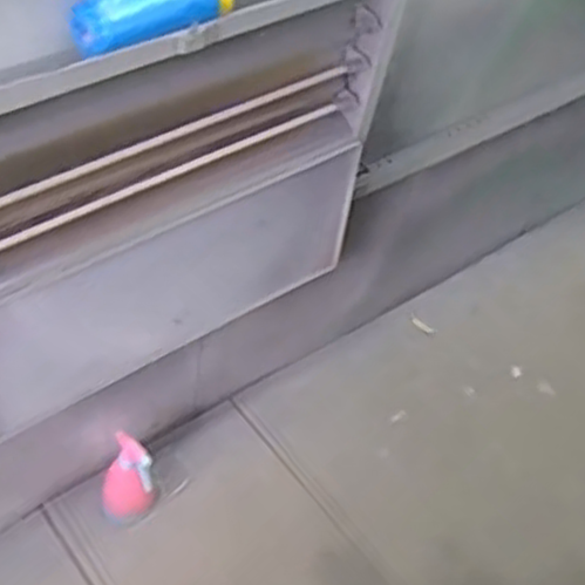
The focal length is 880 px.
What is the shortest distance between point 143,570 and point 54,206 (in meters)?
0.702

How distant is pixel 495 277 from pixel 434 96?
670mm

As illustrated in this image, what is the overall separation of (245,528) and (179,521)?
0.112m

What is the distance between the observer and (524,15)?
1.415m

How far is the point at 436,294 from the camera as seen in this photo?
1928 mm

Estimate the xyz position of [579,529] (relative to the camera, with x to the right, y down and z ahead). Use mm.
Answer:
(510, 421, 1620)

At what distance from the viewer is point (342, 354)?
5.801ft

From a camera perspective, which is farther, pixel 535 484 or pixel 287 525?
pixel 535 484

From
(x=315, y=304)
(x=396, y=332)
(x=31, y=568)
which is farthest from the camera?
(x=396, y=332)

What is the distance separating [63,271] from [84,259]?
30 millimetres

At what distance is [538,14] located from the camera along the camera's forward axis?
1459mm

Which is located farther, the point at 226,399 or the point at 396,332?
the point at 396,332

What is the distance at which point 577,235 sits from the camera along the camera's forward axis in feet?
6.994

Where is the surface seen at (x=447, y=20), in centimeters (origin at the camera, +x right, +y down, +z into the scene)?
(23.1, -40.8, 132.7)

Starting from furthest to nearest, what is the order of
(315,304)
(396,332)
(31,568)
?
(396,332) > (315,304) > (31,568)

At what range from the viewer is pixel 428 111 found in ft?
4.803

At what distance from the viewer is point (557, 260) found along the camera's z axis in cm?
207.2

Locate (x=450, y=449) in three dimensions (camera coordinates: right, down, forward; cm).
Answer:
(29.6, 29.4, 168.9)

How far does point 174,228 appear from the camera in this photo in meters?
1.174

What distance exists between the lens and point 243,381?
5.467 feet

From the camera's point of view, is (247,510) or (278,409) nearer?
(247,510)

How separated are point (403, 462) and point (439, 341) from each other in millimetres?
310

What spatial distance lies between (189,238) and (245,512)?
53.7 cm
